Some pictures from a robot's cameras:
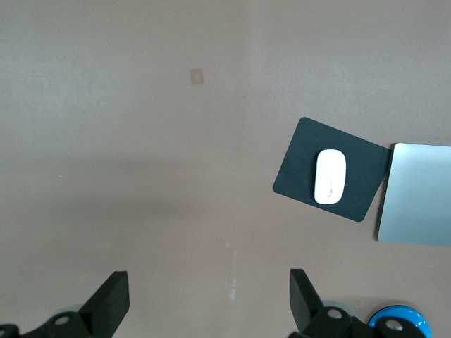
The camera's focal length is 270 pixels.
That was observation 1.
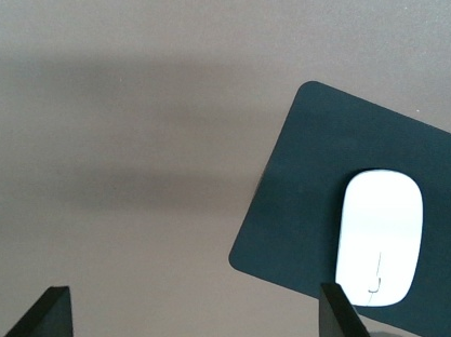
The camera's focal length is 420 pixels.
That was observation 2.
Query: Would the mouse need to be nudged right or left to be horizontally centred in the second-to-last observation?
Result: left
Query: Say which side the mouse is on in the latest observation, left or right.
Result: right
